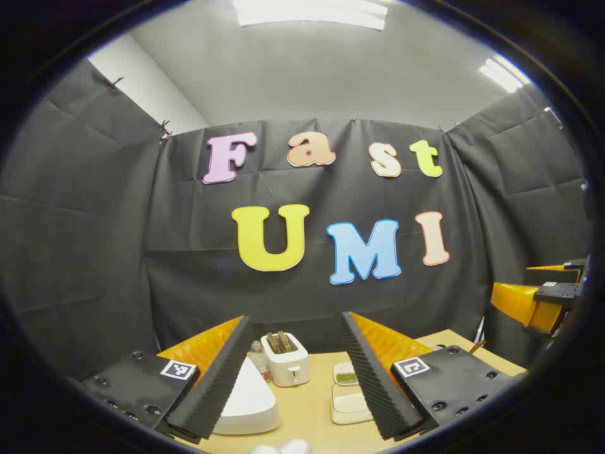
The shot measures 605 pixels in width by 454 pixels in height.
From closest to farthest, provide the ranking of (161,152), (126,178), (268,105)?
(126,178) < (161,152) < (268,105)

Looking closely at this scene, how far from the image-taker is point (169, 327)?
809 millimetres

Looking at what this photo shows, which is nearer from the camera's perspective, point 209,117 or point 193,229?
point 193,229

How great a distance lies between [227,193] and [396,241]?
3.010ft

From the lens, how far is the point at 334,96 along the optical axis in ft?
7.06

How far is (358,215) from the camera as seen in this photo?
972 millimetres

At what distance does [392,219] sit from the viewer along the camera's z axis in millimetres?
972

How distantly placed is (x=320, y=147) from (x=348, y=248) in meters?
0.64

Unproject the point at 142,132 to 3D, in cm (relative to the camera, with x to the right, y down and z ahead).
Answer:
(-97.8, -67.9, 80.9)

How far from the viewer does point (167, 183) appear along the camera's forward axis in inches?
38.50

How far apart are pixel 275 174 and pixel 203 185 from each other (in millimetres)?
407

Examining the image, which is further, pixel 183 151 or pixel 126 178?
pixel 183 151

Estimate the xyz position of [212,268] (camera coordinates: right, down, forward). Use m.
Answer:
(-0.440, 0.230, 0.901)

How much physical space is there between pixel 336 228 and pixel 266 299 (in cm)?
51.5

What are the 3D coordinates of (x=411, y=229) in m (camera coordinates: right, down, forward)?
(0.580, 0.011, 0.956)

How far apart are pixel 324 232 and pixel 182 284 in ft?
2.58

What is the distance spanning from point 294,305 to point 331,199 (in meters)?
0.62

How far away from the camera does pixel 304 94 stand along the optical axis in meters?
2.17

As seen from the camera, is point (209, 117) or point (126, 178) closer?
point (126, 178)

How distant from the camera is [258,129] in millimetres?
1100

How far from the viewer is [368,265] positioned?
36.69 inches

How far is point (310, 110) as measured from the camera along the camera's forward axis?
248.1 cm

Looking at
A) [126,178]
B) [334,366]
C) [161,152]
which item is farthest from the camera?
[161,152]
